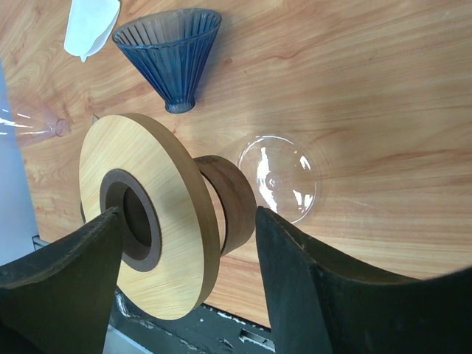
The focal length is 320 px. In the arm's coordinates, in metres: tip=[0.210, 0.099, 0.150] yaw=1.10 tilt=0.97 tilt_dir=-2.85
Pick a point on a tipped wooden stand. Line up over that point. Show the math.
Tipped wooden stand: at (175, 243)
Where the gripper would land: (177, 213)
Offset right in the picture ~ 0.000 m
Offset up in the picture ~ -0.016 m
Picture right, in the arm's axes = (cos(yaw), sin(yaw)) = (cos(1.10), sin(1.10)) = (0.454, 0.891)
Picture up, in the arm's axes = (-sin(yaw), cos(yaw)) = (-0.891, 0.454)
Move = offset right * picture right + offset up * picture up = 0.000 * (0.454, 0.891) + (-0.016) * (-0.891, 0.454) = (0.014, -0.007) m
Goal = tip + move = (0.210, 0.099) + (0.014, -0.007) = (0.224, 0.092) m
Length of the move = sqrt(0.014**2 + (-0.007)**2) = 0.016 m
Already lined up (within 0.02 m)? 0.016 < 0.02, so yes
